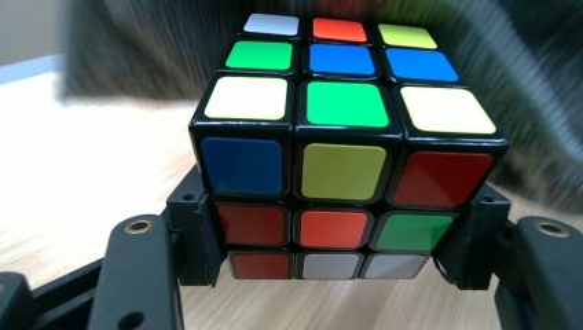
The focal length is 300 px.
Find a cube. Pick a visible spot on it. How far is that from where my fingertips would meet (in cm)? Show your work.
Where the fingertips would meet: pixel (317, 170), depth ≈ 11.2 cm
Cube: pixel (348, 135), depth ≈ 6.2 cm
Ahead = object depth − fingertip depth = 6.2 − 11.2 = -5.0 cm
Right of the fingertips ≈ 0.2 cm
Down from the fingertips ≈ -0.8 cm
Distance = √(ahead² + right² + down²) = √((-5.0)² + 0.2² + (-0.8)²) = 5.1 cm
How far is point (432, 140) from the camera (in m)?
0.061
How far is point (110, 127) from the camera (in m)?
0.298
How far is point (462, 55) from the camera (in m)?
0.096
